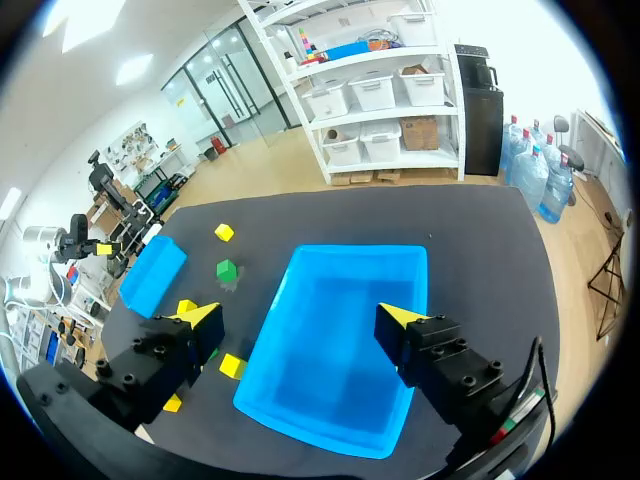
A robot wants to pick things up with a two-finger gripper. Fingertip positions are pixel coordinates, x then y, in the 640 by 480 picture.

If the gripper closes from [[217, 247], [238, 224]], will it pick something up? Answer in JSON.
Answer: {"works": true}

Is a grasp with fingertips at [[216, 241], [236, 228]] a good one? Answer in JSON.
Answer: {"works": true}

